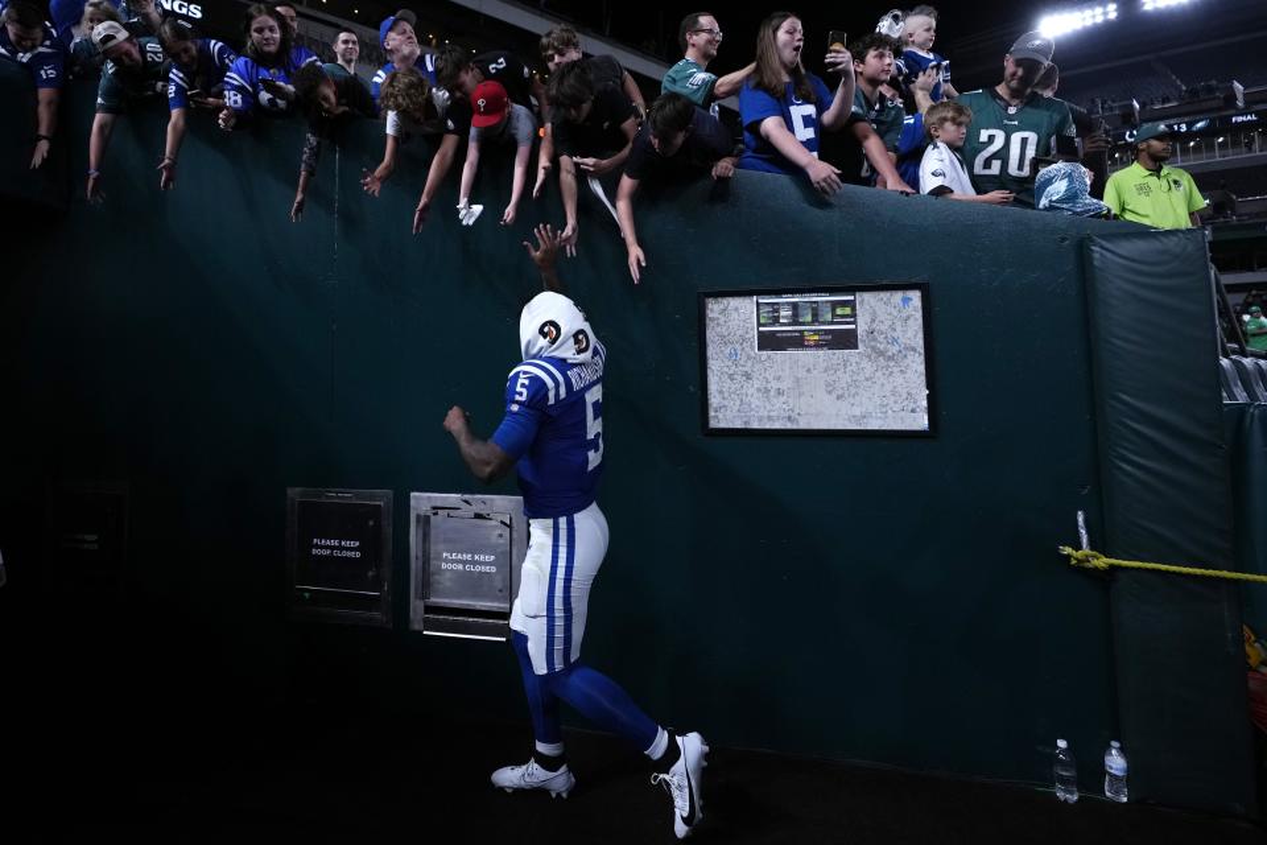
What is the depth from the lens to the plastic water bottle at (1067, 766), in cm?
260.4
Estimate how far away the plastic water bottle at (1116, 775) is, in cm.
255.1
